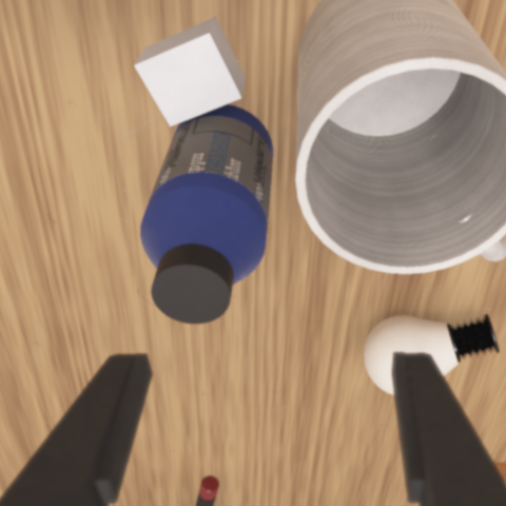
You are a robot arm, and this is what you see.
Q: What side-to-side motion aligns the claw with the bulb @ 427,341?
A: 78 mm right
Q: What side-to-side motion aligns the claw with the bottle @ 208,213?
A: 33 mm left
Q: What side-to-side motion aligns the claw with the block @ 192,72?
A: 46 mm left
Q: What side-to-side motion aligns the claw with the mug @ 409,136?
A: 57 mm right
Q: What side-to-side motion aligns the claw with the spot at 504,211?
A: 77 mm right
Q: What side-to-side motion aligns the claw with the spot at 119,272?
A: 111 mm left
